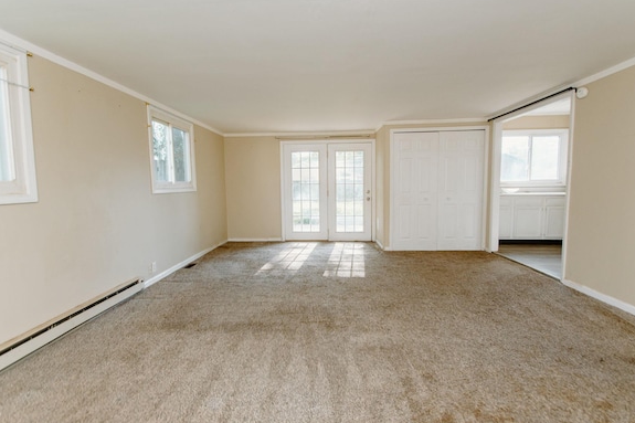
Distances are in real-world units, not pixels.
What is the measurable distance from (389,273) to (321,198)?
2470mm

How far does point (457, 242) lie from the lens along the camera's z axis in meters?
4.87

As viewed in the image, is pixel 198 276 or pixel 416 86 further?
pixel 198 276

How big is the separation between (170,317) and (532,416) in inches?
104

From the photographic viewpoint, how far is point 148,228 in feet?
10.8

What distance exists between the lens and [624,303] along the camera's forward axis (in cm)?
256

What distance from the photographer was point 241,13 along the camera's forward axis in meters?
1.66

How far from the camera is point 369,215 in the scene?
225 inches

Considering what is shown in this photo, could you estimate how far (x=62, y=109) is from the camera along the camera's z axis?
2263 mm

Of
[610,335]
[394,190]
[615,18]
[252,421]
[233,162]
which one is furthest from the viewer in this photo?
[233,162]

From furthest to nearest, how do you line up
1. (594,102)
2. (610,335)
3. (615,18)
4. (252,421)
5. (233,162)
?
(233,162)
(594,102)
(610,335)
(615,18)
(252,421)

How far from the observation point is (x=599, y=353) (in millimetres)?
1940

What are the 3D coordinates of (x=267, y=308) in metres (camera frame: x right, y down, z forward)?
(-0.48, 0.93, 2.70)

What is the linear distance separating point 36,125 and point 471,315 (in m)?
3.86

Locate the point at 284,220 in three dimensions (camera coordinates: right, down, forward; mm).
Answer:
(-695, 175, 5808)

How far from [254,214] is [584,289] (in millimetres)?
5091

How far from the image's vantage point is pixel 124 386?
1670 millimetres

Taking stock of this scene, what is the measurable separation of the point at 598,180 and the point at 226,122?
483cm

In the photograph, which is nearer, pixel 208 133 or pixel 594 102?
pixel 594 102

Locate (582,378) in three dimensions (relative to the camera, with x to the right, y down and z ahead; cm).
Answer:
(159, 100, 171)

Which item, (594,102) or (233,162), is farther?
(233,162)

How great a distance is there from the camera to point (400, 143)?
4.75m

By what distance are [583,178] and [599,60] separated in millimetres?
1169
